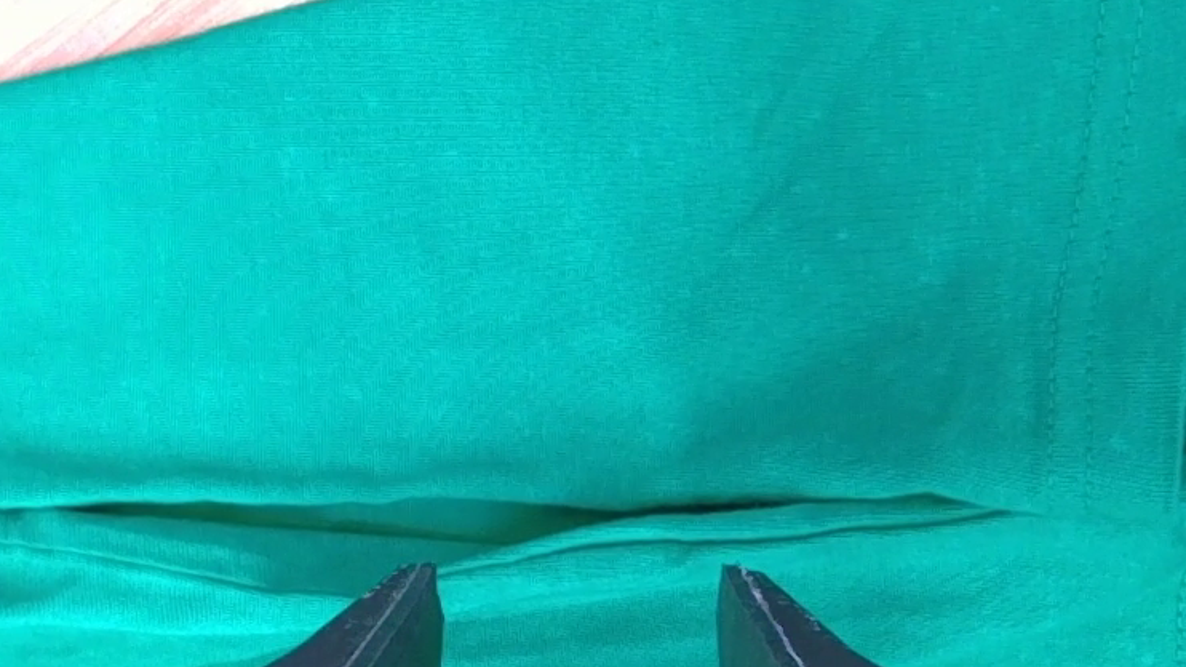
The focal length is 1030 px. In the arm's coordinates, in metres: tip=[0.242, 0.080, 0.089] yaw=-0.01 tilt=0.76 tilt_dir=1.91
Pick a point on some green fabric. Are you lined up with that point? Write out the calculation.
Green fabric: pixel (787, 239)
Where the gripper would land if lowered straight down: (681, 499)
Offset right in the picture ≈ 0.020 m
Offset up in the picture ≈ 0.052 m
Picture right, in the arm's axes = (cos(yaw), sin(yaw)) = (cos(-0.01), sin(-0.01)) = (1.000, -0.010)
Picture up, in the arm's axes = (-sin(yaw), cos(yaw)) = (0.010, 1.000)
Move = offset right × picture right + offset up × picture up = 0.020 × (1.000, -0.010) + 0.052 × (0.010, 1.000) = (0.021, 0.052) m
Goal = tip + move = (0.242, 0.080) + (0.021, 0.052) = (0.263, 0.132) m
Distance to move = √(0.021² + 0.052²) = 0.056 m
Lined up (within 0.02 m)? 0.056 ≥ 0.02, so no
